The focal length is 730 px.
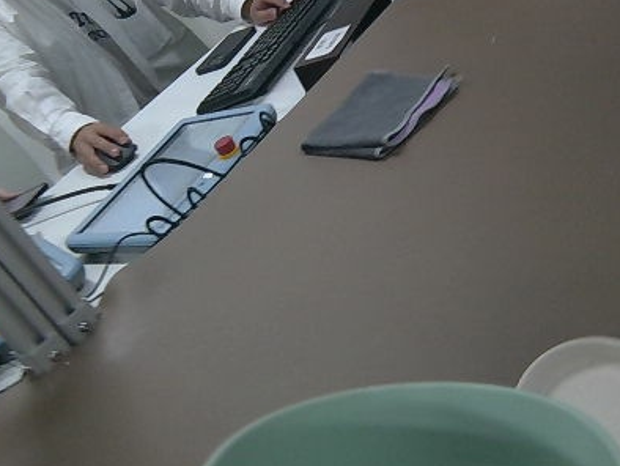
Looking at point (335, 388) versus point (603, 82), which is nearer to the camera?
point (335, 388)

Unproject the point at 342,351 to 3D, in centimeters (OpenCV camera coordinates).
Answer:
(2.1, 7.7, 47.7)

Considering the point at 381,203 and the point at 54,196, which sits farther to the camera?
the point at 54,196

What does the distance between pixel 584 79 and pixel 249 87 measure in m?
0.715

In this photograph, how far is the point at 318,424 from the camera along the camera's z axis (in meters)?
0.182

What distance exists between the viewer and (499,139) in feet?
1.916

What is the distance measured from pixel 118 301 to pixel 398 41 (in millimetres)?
436

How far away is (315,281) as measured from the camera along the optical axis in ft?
1.814

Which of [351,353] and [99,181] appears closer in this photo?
[351,353]

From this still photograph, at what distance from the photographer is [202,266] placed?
65.3 cm

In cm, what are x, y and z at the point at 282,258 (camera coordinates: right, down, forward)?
(-2.2, 2.1, 59.9)

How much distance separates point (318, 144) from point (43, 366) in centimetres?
31.2

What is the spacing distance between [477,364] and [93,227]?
2.484ft

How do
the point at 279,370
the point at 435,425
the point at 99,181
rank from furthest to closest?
the point at 99,181 > the point at 279,370 > the point at 435,425

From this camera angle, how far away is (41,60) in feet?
5.523

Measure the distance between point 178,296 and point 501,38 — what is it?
0.408 meters

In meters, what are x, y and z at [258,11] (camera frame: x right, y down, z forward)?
(-0.108, -0.468, 1.541)

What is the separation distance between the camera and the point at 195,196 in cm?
96.0

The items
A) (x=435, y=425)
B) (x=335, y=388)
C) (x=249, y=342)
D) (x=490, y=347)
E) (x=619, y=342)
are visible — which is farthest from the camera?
(x=249, y=342)

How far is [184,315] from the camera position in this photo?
60.3 cm

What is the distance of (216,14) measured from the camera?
1.693m

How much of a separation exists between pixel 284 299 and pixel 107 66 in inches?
53.76

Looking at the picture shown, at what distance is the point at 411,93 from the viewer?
699 millimetres
